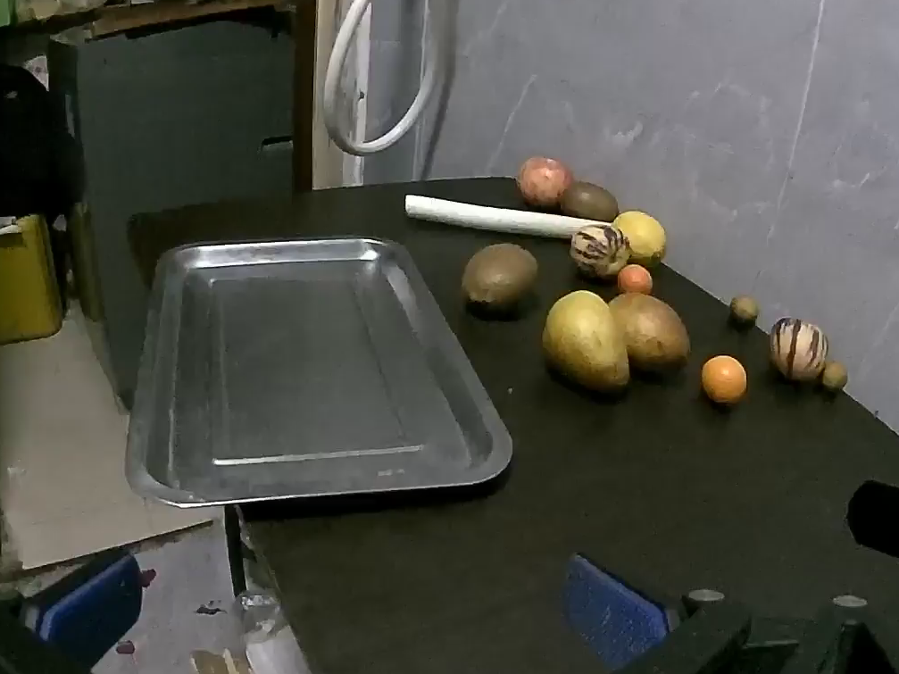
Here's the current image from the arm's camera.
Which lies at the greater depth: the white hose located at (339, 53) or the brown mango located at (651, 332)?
the white hose
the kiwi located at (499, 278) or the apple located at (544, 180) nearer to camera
the kiwi
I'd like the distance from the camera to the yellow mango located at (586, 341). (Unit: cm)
40.0 cm
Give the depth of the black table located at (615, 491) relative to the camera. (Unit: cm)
34.8 cm
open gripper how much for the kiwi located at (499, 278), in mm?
57 mm
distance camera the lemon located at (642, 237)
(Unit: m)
0.559 m
